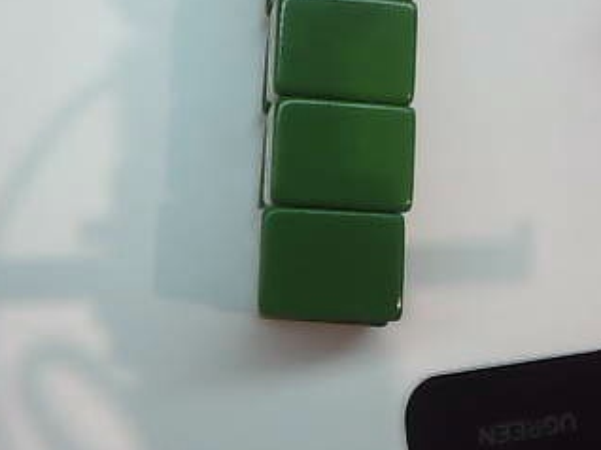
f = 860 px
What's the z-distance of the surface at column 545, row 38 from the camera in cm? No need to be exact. 32 cm
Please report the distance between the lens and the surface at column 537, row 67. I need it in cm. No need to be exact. 32 cm
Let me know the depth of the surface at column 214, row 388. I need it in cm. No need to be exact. 29 cm
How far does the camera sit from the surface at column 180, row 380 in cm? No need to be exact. 29 cm
